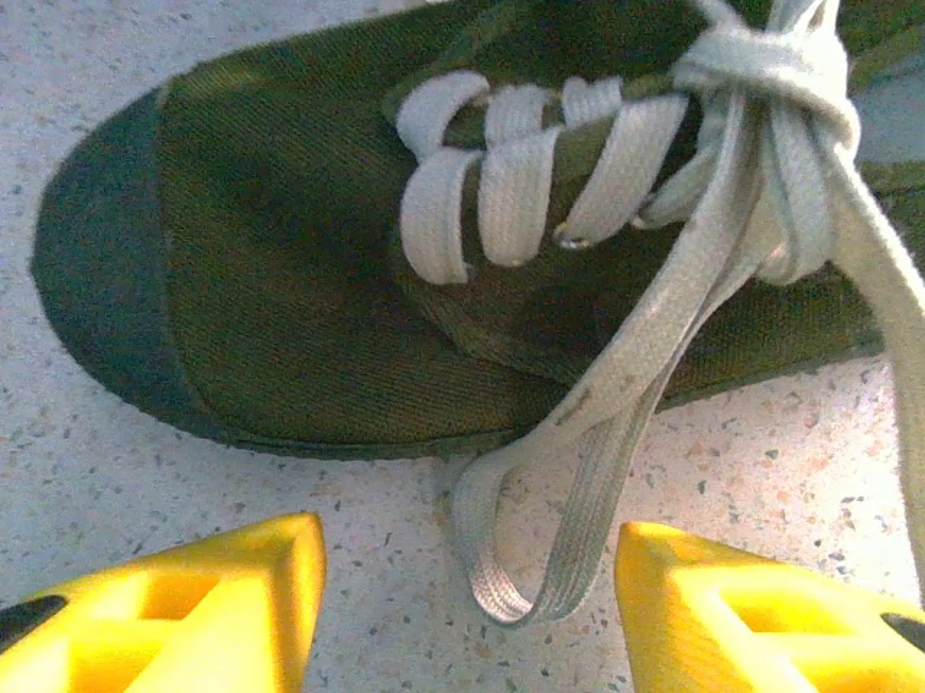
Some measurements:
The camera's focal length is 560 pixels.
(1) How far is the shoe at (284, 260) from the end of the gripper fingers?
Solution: I estimate 68 millimetres.
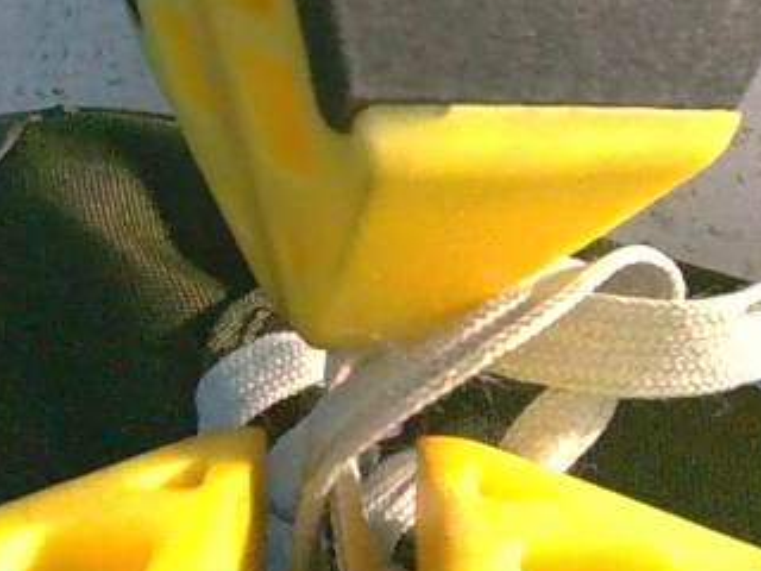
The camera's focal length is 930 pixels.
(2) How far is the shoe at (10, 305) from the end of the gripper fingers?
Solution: I estimate 79 millimetres.
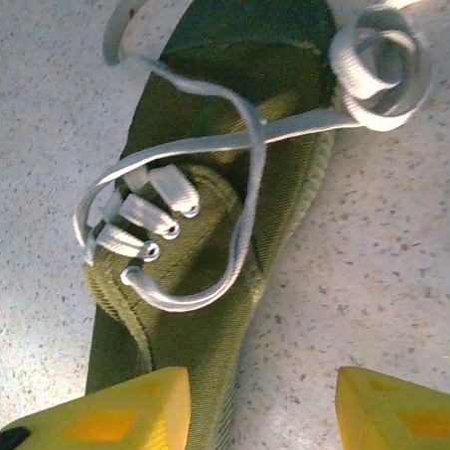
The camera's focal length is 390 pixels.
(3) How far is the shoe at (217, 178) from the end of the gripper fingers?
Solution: I estimate 83 millimetres.
